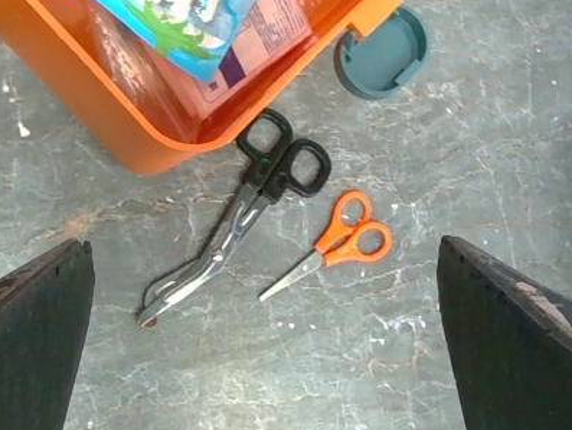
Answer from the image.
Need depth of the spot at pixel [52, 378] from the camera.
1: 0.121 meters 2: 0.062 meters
1
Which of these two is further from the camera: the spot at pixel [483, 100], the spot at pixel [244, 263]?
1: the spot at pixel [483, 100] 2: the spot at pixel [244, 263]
1
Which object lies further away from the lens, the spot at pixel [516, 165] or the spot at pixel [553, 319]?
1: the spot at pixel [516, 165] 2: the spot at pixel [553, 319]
1
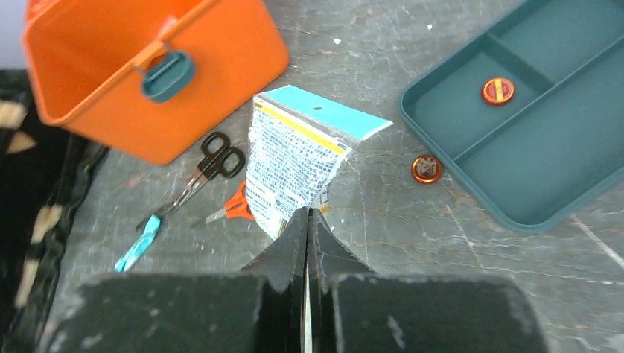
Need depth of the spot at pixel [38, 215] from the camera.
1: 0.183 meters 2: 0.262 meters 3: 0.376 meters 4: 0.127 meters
3
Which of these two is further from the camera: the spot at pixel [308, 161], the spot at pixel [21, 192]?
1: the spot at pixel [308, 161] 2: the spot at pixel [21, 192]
2
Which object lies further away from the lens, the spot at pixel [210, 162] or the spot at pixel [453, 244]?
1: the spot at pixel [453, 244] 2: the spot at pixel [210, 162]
2
